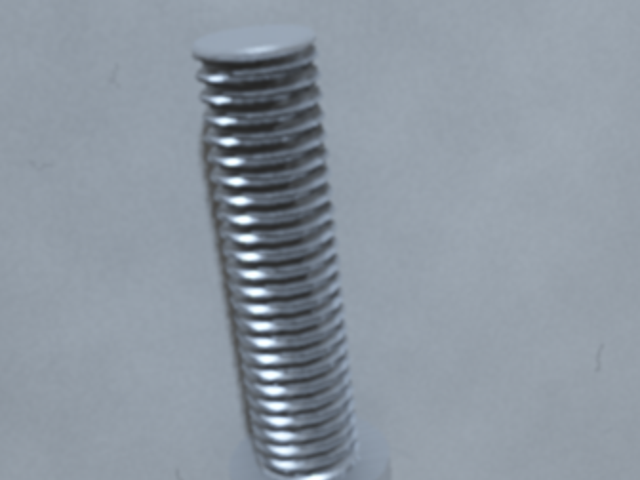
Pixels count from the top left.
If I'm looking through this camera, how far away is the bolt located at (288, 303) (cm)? 13
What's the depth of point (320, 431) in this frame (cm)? 13
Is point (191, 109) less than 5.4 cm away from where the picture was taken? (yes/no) No
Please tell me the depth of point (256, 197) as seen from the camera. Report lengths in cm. 12
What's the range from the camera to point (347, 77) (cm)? 14
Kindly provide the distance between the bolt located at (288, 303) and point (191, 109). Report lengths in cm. 3
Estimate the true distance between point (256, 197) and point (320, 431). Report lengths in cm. 4
